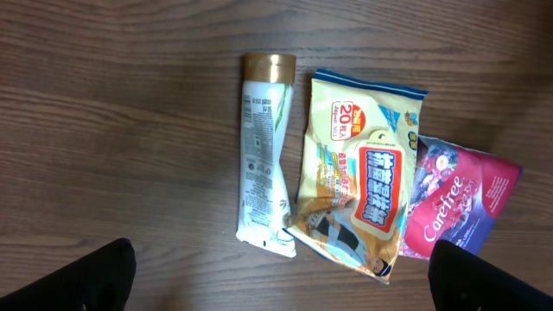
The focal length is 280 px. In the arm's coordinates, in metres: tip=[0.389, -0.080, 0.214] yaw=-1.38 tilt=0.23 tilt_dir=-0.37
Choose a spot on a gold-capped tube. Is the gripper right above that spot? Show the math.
Gold-capped tube: at (263, 156)
Where the gripper would land: (253, 142)
Gap right in the image ≈ 0.010 m
Gap up in the image ≈ -0.012 m
Image right, in the arm's axes = (cos(yaw), sin(yaw)) = (cos(-1.38), sin(-1.38)) = (0.190, -0.982)
Image up, in the arm's axes = (-sin(yaw), cos(yaw)) = (0.982, 0.190)
Move = gap right · image right + gap up · image up = 0.010 · (0.190, -0.982) + (-0.012) · (0.982, 0.190) = (-0.010, -0.012) m
Goal = tip + move = (0.389, -0.080) + (-0.010, -0.012) = (0.379, -0.092) m
Distance to move = √((-0.010)² + (-0.012)²) = 0.016 m
Lined up (within 0.02 m)? 0.016 < 0.02, so yes
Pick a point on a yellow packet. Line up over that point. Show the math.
Yellow packet: at (359, 173)
Where the gripper would land: (253, 142)
Gap right in the image ≈ 0.108 m
Gap up in the image ≈ -0.033 m
Image right, in the arm's axes = (cos(yaw), sin(yaw)) = (cos(-1.38), sin(-1.38)) = (0.190, -0.982)
Image up, in the arm's axes = (-sin(yaw), cos(yaw)) = (0.982, 0.190)
Move = gap right · image right + gap up · image up = 0.108 · (0.190, -0.982) + (-0.033) · (0.982, 0.190) = (-0.012, -0.112) m
Goal = tip + move = (0.389, -0.080) + (-0.012, -0.112) = (0.377, -0.192) m
Distance to move = √((-0.012)² + (-0.112)²) = 0.113 m
Lined up to begin with (within 0.02 m)? 0.113 ≥ 0.02, so no
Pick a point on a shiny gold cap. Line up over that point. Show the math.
Shiny gold cap: at (269, 66)
Where the gripper would land: (253, 142)
Gap right in the image ≈ 0.014 m
Gap up in the image ≈ 0.069 m
Image right, in the arm's axes = (cos(yaw), sin(yaw)) = (cos(-1.38), sin(-1.38)) = (0.190, -0.982)
Image up, in the arm's axes = (-sin(yaw), cos(yaw)) = (0.982, 0.190)
Move = gap right · image right + gap up · image up = 0.014 · (0.190, -0.982) + 0.069 · (0.982, 0.190) = (0.070, -0.001) m
Goal = tip + move = (0.389, -0.080) + (0.070, -0.001) = (0.459, -0.081) m
Distance to move = √(0.070² + (-0.001)²) = 0.070 m
Lined up to begin with (within 0.02 m)? 0.070 ≥ 0.02, so no
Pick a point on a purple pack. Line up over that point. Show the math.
Purple pack: at (454, 203)
Where the gripper would land: (253, 142)
Gap right in the image ≈ 0.207 m
Gap up in the image ≈ -0.062 m
Image right, in the arm's axes = (cos(yaw), sin(yaw)) = (cos(-1.38), sin(-1.38)) = (0.190, -0.982)
Image up, in the arm's axes = (-sin(yaw), cos(yaw)) = (0.982, 0.190)
Move = gap right · image right + gap up · image up = 0.207 · (0.190, -0.982) + (-0.062) · (0.982, 0.190) = (-0.022, -0.215) m
Goal = tip + move = (0.389, -0.080) + (-0.022, -0.215) = (0.367, -0.295) m
Distance to move = √((-0.022)² + (-0.215)²) = 0.216 m
Lined up to begin with (within 0.02 m)? 0.216 ≥ 0.02, so no
